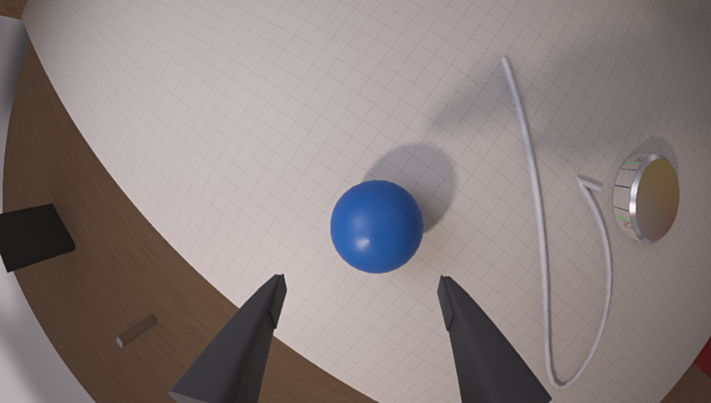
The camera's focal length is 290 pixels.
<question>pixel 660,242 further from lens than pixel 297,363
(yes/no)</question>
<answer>no</answer>
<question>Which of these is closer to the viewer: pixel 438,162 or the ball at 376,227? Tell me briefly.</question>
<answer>The ball at 376,227.</answer>
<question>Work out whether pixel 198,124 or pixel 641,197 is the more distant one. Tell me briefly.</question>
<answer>Pixel 198,124 is the farther one.</answer>
